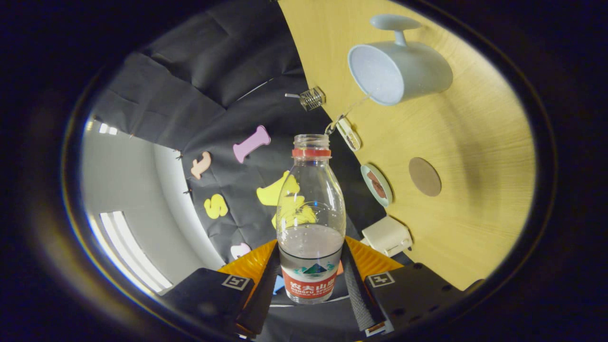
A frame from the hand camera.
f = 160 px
> Determine whether the bottle at pixel x=310, y=218 is positioned farther from the camera than the round brown coaster at pixel x=424, y=176. Answer yes or no.
No
> In the actual world, the round brown coaster at pixel x=424, y=176 is how far from the white box at pixel x=387, y=236? Use cm.
Roughly 31.8 centimetres
> How far away from the viewer does the white box at pixel x=387, y=236 sit? Use cm.
Roughly 46.5 centimetres
> Find out if the spot at pixel x=296, y=190 is farther than 6 centimetres from the camera
Answer yes or no.
Yes
> Estimate how far from the lens the spot at pixel x=296, y=175 is. Use cm.
Roughly 11.1 centimetres
